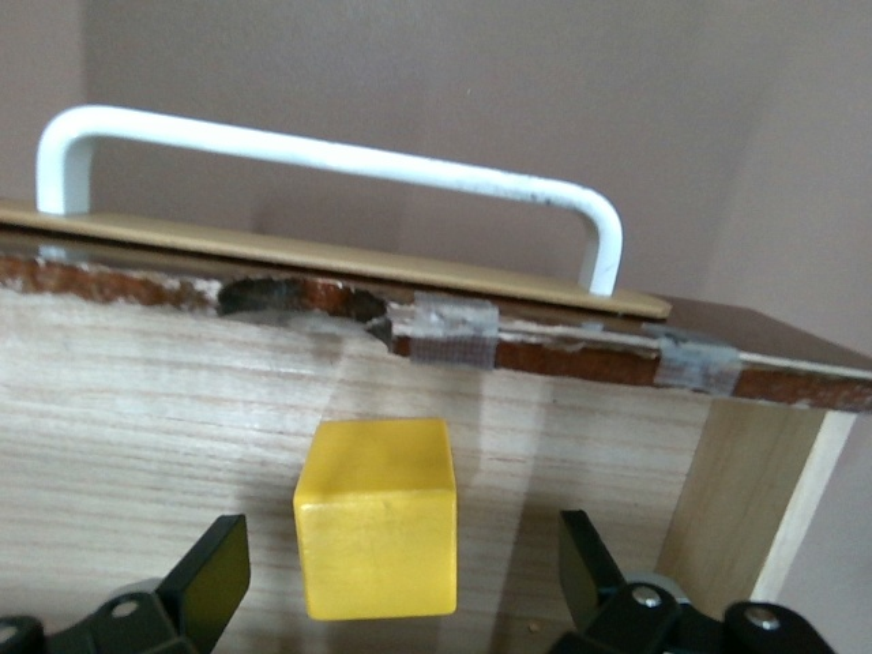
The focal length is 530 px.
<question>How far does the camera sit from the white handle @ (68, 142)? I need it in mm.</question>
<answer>approximately 139 millimeters</answer>
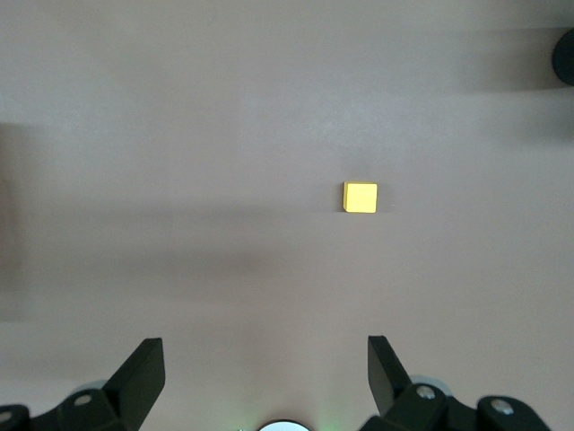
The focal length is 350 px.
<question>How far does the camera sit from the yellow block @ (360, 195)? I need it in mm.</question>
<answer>approximately 593 millimeters</answer>
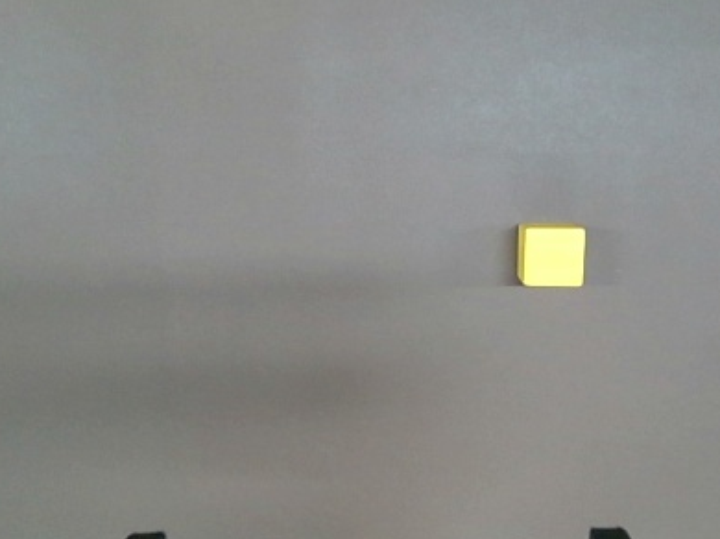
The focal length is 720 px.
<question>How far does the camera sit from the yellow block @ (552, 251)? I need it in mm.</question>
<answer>approximately 599 millimeters</answer>
